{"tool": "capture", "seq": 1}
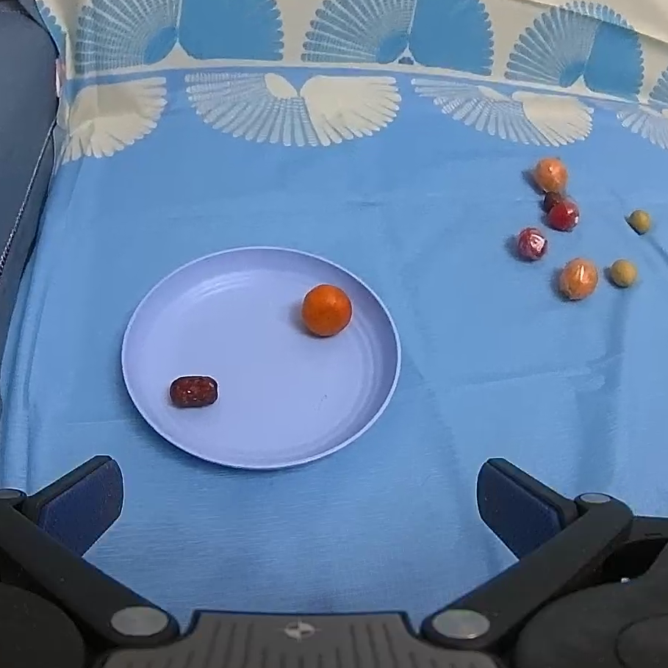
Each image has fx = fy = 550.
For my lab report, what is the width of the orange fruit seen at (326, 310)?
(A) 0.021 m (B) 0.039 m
(B) 0.039 m

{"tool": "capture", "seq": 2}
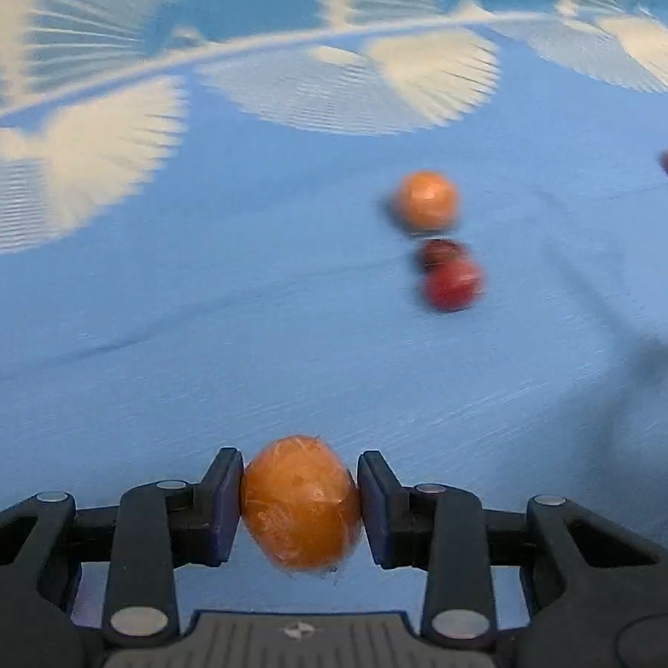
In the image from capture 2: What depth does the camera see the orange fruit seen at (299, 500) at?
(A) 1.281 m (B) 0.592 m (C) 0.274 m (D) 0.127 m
(D) 0.127 m

